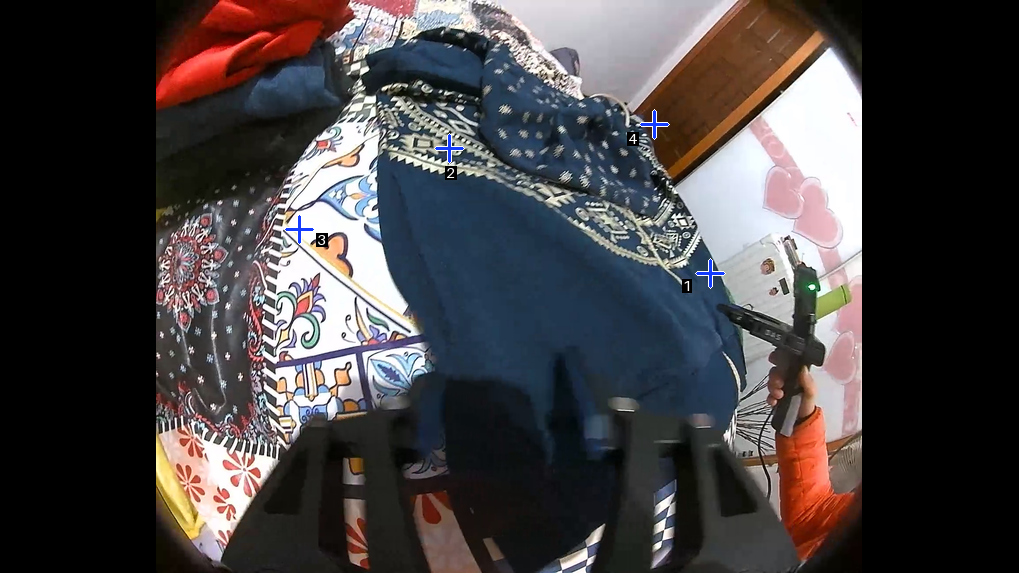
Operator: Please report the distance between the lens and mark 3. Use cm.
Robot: 13
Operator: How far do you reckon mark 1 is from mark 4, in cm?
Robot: 195
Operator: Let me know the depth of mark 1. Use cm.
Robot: 30
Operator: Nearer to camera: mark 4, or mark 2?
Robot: mark 2
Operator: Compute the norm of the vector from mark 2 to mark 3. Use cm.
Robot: 13
